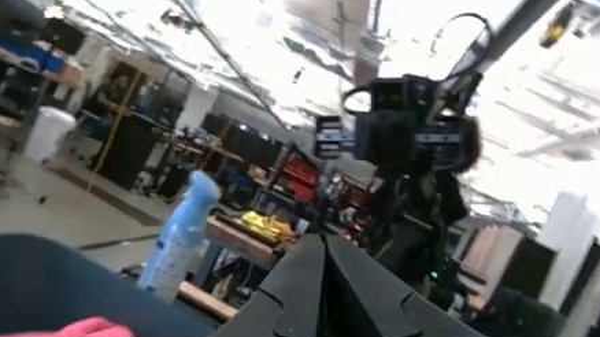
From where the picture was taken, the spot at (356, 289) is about 76 mm away.
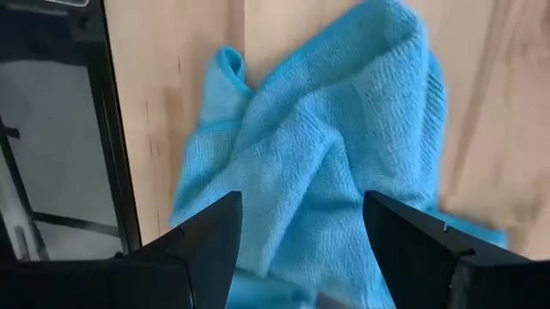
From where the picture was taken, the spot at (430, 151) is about 147 mm away.
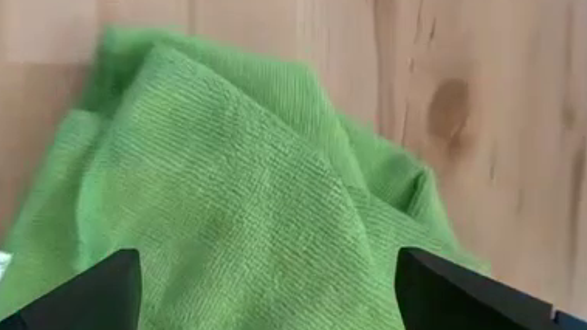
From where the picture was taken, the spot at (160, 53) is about 191 mm away.
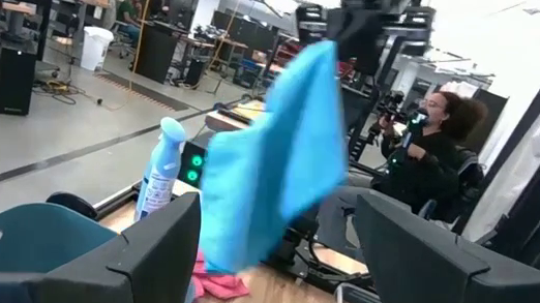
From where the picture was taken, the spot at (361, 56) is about 435 mm away.
